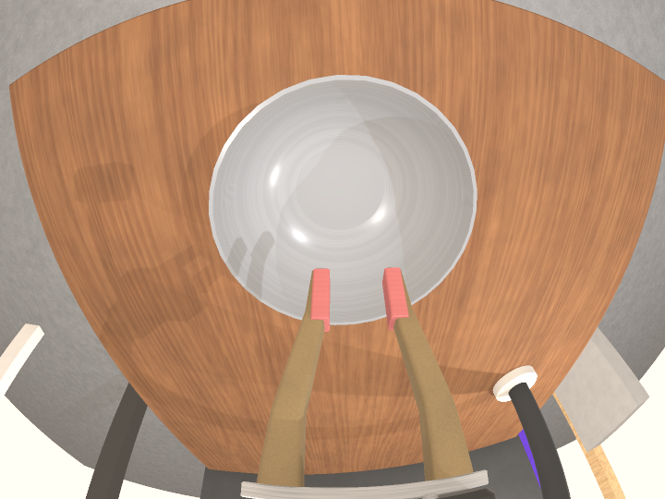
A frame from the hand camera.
[request] how about the surface at (402,187), is it farther than 5 inches from the camera
Yes or no?
[reply] Yes.
[request] Find the real distance, not the image one, between the surface at (104,320) and the bowl at (342,196). [inches] No need to be exact.
[reply] It's about 15 inches.
[request] Could you estimate how far the bowl at (342,196) is from the camera (inches)? No need to be exact.
[reply] 10 inches, roughly.
[request] At what distance from the camera does the surface at (104,320) appear (inches)? No need to be exact.
[reply] 13 inches from the camera.
[request] Estimate the camera's range to the surface at (449,253). [inches] No need to be exact.
[reply] The depth is 9 inches.
[request] Measure the straight-line distance from the surface at (402,187) to the surface at (97,246). [inches] No need to be exact.
[reply] Looks like 13 inches.
[request] Of the surface at (591,410) and the surface at (474,86), which is a longer way from the camera?
[reply] My answer is the surface at (591,410).
